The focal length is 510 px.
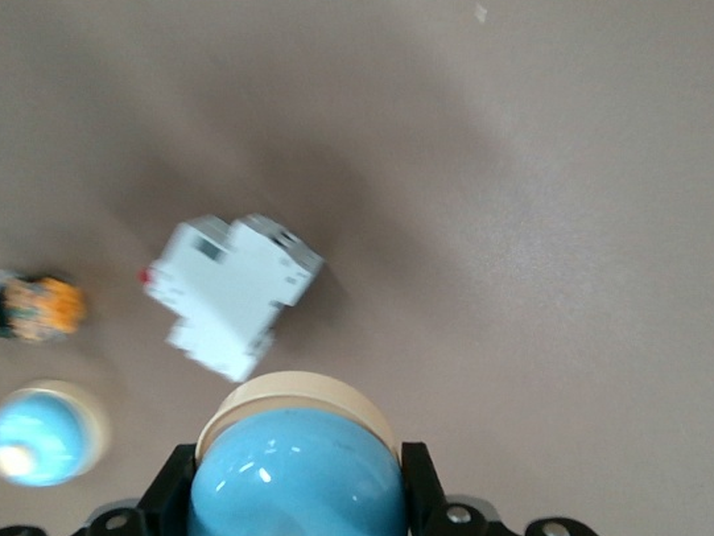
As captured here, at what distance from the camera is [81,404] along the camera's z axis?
0.311 meters

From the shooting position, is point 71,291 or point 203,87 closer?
point 203,87

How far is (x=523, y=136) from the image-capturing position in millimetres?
252

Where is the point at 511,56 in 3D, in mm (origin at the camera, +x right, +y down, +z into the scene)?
(72, -100, 245)

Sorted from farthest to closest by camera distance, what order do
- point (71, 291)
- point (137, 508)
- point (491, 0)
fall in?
1. point (71, 291)
2. point (491, 0)
3. point (137, 508)

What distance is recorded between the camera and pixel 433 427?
29.1 cm

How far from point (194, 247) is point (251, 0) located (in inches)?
4.95

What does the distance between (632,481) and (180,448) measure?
0.253 metres

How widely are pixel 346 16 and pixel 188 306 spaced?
0.537ft

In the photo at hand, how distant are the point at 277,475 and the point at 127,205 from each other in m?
0.219

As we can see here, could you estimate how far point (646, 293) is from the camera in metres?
0.261

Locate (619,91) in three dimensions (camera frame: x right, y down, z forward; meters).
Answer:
(0.122, -0.082, 0.242)

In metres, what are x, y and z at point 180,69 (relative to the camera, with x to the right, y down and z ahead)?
(-0.093, -0.104, 0.264)

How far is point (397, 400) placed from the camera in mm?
290

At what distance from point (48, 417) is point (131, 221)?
0.427ft

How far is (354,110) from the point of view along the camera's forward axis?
0.848 ft

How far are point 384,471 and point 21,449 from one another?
10.48 inches

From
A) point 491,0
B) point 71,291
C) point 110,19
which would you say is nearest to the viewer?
point 491,0

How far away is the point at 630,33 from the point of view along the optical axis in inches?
9.32

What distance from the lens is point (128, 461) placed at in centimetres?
32.4

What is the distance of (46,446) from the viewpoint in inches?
11.43

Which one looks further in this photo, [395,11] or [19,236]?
[19,236]

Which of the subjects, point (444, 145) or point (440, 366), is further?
point (440, 366)
